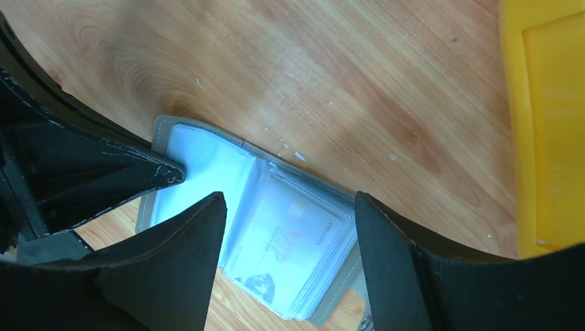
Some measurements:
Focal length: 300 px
In this image, the card holder @ (232, 168) sits on the gripper's left.
From the lens, the card holder @ (232, 168) is about 19.2cm away.
